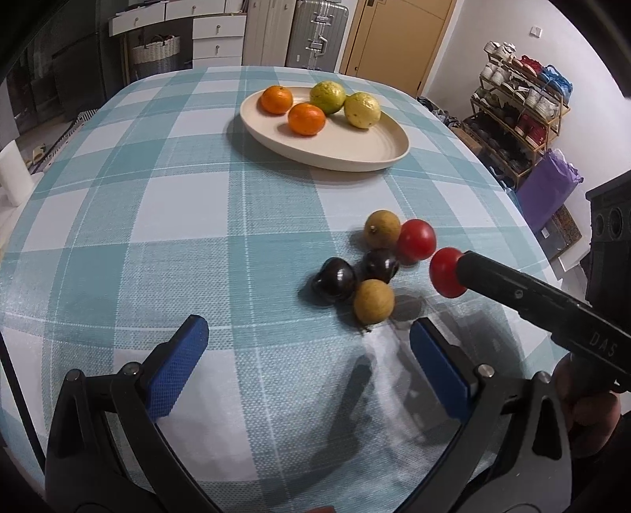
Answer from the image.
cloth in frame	true
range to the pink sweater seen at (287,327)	not in frame
